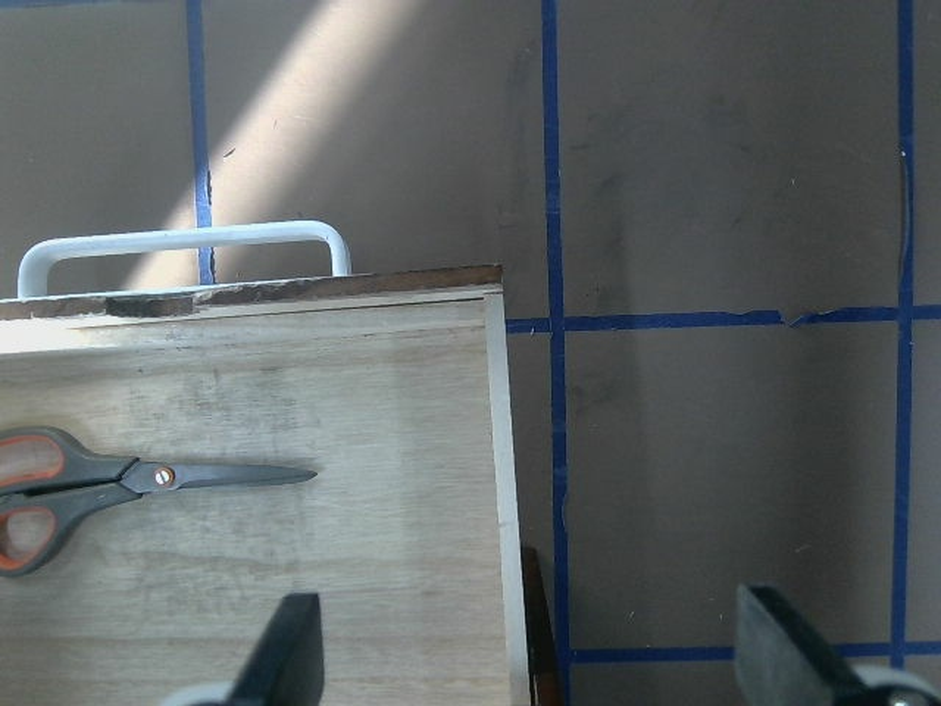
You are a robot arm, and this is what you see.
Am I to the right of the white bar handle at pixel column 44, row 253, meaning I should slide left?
yes

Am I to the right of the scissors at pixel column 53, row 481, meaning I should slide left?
yes

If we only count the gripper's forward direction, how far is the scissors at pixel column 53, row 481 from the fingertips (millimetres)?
around 193 mm

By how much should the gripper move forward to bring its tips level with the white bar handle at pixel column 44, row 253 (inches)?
around 7.2 in

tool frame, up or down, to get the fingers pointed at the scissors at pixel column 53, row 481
down

